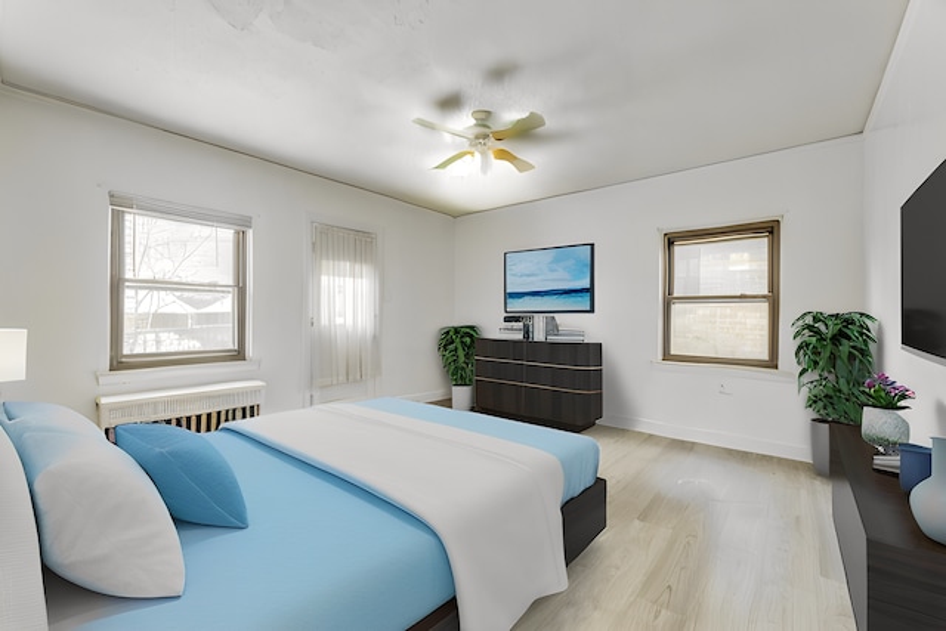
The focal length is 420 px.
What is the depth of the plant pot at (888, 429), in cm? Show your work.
Edges: (860, 429), (910, 429)
Physical size ≈ 22.1 cm
Size in the image = 910 - 860 = 50 px
Depth = focal length × physical size / size in the image = 420 × 22.1 / 50 = 185.6 cm
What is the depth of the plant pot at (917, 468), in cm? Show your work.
Edges: (908, 443), (908, 493)
Physical size ≈ 18.0 cm
Size in the image = 493 - 443 = 50 px
Depth = focal length × physical size / size in the image = 420 × 18.0 / 50 = 151.2 cm
